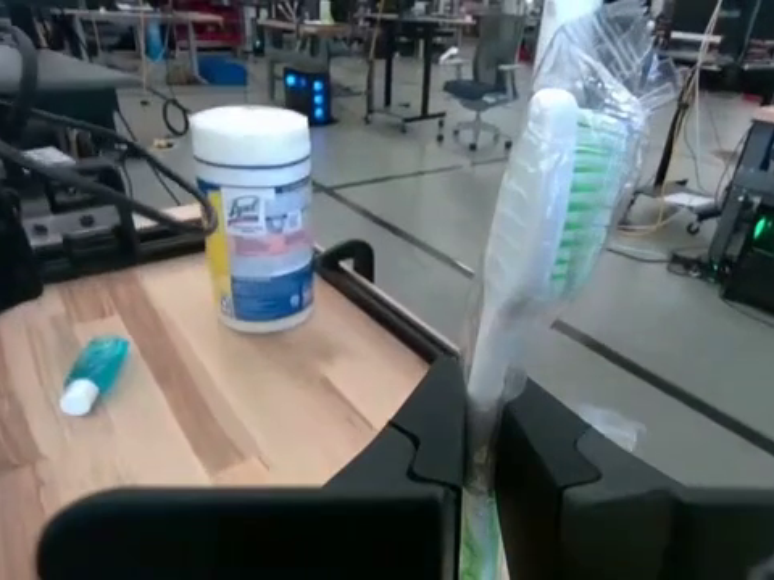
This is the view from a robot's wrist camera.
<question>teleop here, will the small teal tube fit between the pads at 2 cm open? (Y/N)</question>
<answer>N.</answer>
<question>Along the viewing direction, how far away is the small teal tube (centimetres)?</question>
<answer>Roughly 45.5 cm.</answer>
